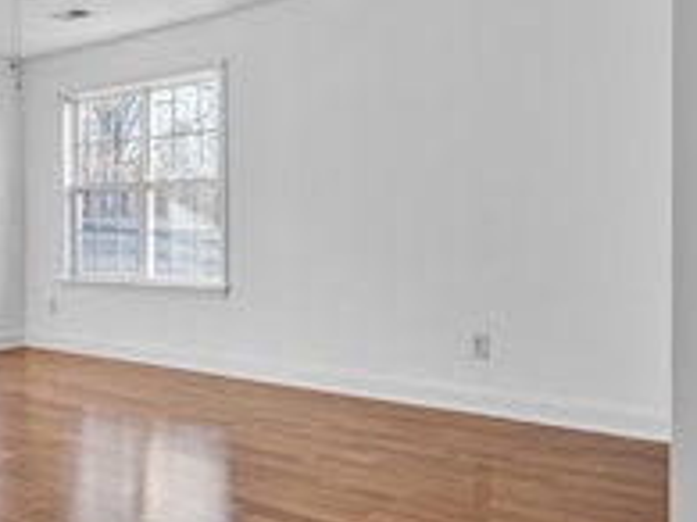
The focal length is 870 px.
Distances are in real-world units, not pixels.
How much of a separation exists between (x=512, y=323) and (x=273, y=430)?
141 cm

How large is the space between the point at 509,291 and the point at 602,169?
76 cm

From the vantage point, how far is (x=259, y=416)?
469cm

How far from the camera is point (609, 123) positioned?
464 centimetres

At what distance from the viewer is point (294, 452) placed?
3.98 m

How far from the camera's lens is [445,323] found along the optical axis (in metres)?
5.11

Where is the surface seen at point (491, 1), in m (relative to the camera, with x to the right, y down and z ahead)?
(0.68, -1.38, 4.89)

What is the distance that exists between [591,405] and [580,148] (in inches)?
50.1

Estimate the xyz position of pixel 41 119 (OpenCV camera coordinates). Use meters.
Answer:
(-2.59, -1.18, 6.85)

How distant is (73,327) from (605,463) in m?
4.20

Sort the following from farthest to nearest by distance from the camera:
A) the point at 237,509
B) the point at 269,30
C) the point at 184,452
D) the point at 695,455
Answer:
the point at 269,30
the point at 184,452
the point at 237,509
the point at 695,455

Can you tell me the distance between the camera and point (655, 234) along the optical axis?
179 inches

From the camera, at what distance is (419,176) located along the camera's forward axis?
16.9 feet

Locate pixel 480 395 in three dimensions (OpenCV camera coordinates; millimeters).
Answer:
(628, 715, 4986)

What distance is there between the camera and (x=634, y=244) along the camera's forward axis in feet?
15.1

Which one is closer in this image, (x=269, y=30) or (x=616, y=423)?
(x=616, y=423)

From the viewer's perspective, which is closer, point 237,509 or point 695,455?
point 695,455

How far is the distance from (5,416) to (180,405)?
994 mm

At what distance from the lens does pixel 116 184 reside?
650 cm

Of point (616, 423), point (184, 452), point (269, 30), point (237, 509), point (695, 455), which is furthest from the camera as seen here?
point (269, 30)

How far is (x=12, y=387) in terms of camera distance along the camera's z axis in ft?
17.0

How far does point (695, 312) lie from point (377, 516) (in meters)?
1.39
